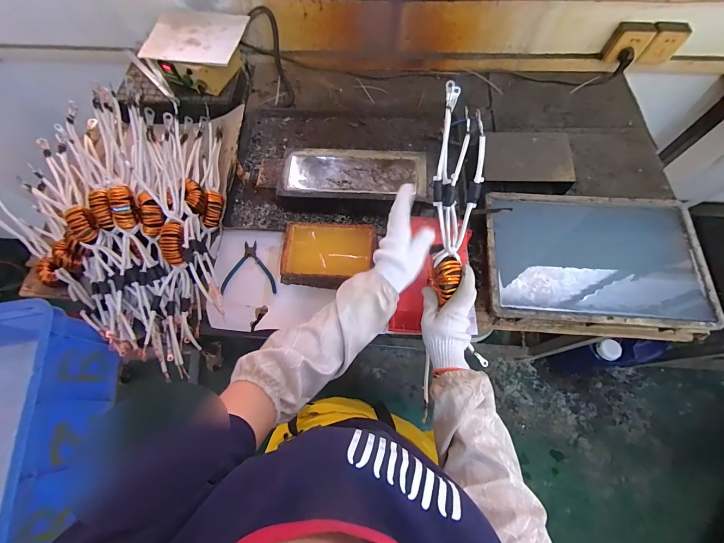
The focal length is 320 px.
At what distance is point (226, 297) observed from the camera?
74.4cm

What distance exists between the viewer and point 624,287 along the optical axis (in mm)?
655

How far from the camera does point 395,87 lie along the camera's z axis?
3.264ft

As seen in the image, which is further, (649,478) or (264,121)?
(649,478)

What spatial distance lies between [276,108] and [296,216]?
0.395m

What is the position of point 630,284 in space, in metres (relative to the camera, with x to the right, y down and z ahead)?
(0.549, 0.026, 0.661)

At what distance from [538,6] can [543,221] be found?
606 millimetres

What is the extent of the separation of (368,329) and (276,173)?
1.634 feet

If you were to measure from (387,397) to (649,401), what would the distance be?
3.508ft

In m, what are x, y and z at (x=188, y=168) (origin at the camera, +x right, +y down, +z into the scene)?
(-0.448, -0.265, 0.833)

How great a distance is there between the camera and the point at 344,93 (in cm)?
99.2

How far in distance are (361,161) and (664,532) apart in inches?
63.39

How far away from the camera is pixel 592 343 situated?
109.0 cm

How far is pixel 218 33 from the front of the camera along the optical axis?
0.858 meters

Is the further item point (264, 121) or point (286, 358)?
point (264, 121)

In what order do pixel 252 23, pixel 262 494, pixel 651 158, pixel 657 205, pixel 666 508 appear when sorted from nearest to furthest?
pixel 262 494 < pixel 657 205 < pixel 651 158 < pixel 252 23 < pixel 666 508

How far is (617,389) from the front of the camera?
1.350 metres

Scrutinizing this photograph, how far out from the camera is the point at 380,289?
1.446ft

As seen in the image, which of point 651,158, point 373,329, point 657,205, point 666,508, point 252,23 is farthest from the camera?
point 666,508

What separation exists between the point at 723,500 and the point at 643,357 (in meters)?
0.586

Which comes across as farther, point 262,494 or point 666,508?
point 666,508

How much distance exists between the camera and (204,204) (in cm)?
75.1

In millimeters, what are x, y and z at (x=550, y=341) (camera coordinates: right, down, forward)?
(696, 261, 1196)
